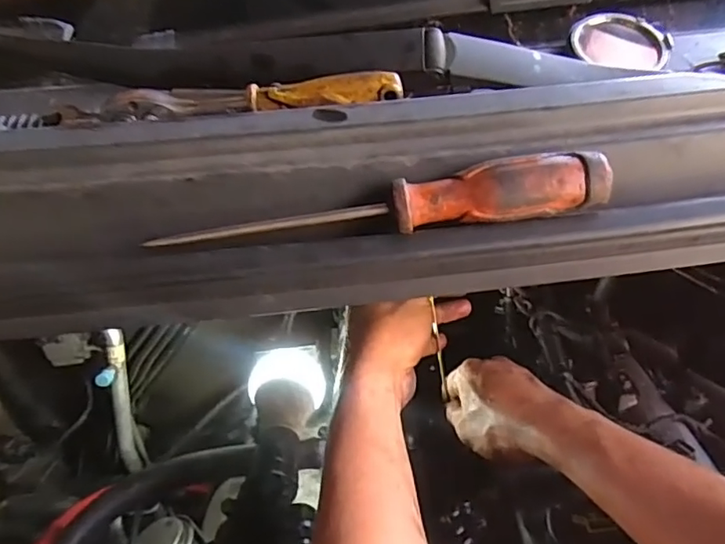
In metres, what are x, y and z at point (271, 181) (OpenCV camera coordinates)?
(-0.046, -0.046, 0.288)

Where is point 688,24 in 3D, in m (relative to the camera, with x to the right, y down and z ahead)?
(0.258, -0.196, 0.422)

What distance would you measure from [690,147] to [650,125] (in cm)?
2.4

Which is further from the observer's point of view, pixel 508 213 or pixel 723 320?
pixel 723 320

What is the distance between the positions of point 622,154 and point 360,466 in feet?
0.71

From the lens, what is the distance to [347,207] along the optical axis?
28.1cm

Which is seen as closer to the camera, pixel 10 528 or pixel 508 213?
pixel 508 213

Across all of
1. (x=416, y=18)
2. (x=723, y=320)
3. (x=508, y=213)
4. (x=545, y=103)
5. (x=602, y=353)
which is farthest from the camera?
(x=723, y=320)

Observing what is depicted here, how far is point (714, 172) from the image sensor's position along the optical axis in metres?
0.30

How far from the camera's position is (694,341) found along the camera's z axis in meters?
0.69

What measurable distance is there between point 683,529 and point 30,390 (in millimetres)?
719

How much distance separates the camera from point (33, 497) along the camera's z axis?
63.8 cm

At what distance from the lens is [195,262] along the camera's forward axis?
284mm

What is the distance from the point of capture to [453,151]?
28.8cm

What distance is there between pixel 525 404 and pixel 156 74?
13.27 inches

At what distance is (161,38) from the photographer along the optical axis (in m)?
0.42

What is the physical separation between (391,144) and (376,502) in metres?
0.18

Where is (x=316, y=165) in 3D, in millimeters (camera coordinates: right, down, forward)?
(-23, -54, 289)

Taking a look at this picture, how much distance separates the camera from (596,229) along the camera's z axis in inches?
10.81

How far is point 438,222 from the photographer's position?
0.28m

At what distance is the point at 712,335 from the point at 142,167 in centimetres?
69.1

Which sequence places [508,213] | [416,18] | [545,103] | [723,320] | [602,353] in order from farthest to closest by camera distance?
[723,320] > [602,353] > [416,18] > [545,103] > [508,213]

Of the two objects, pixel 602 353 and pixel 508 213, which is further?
pixel 602 353
